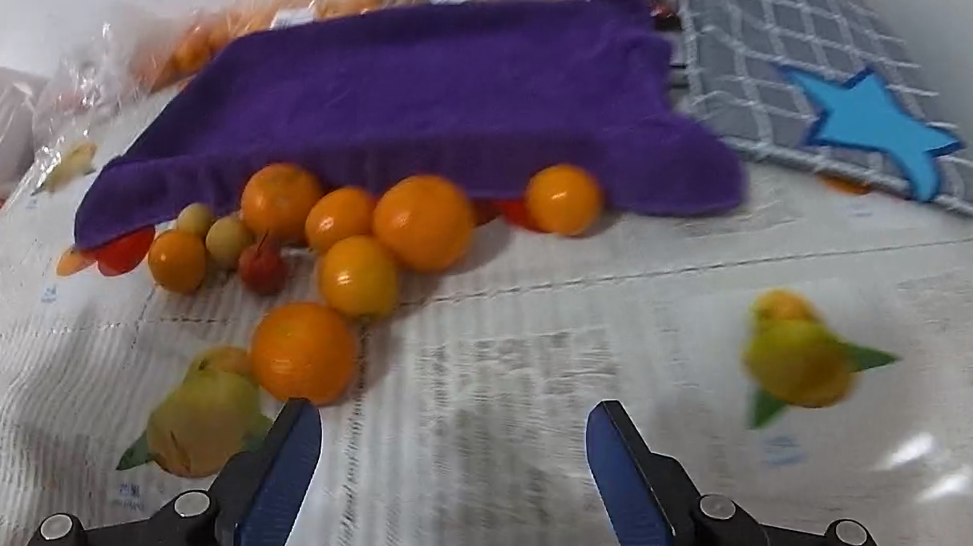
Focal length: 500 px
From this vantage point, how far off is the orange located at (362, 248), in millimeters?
That's 193 millimeters.

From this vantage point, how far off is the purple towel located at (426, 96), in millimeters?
That's 319 millimeters.

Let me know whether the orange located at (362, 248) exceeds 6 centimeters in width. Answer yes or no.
no

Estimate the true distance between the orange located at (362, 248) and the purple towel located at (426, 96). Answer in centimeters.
About 16.9 centimeters apart.

